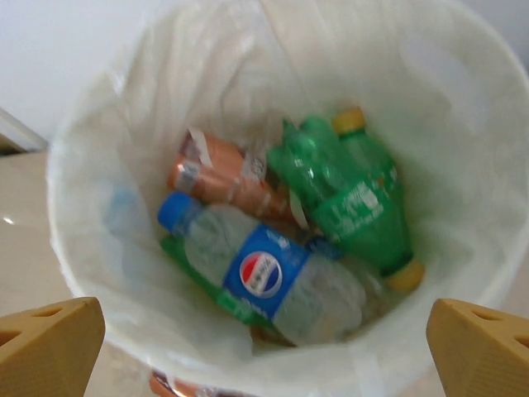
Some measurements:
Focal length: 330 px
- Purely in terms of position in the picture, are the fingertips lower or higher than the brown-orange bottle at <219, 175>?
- In the picture, the fingertips appear lower than the brown-orange bottle at <219, 175>.
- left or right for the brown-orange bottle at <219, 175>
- Should be left.
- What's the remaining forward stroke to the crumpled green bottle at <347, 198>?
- The crumpled green bottle at <347, 198> is 6.2 inches ahead.
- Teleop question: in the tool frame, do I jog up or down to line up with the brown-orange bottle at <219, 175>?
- In the tool frame, the vertical direction toward the brown-orange bottle at <219, 175> is down.
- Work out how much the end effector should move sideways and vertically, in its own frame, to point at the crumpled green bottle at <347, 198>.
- To center the crumpled green bottle at <347, 198> on the tool axis, the gripper moves 2.5 inches right and 1.7 inches down.
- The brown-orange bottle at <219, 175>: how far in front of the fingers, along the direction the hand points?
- 7.2 inches along the approach axis.
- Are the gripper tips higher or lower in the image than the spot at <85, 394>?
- In the image, the gripper tips appear higher than the spot at <85, 394>.
